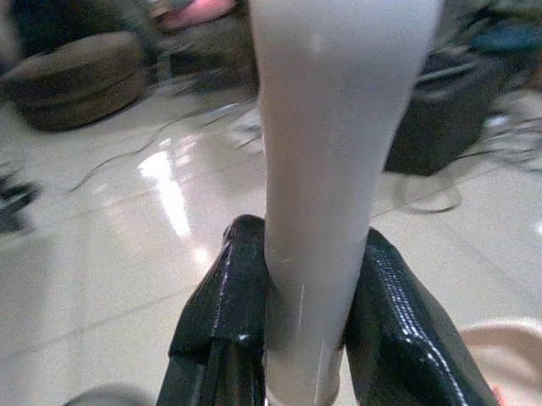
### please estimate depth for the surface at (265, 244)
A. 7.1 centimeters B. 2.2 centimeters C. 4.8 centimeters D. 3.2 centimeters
A

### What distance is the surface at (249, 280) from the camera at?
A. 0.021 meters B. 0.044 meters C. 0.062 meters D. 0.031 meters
C

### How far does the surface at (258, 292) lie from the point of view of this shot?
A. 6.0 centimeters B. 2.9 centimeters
A

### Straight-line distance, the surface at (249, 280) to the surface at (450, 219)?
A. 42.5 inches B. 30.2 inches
A

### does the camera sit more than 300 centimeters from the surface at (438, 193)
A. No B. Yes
A

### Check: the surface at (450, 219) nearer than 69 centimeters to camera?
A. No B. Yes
A

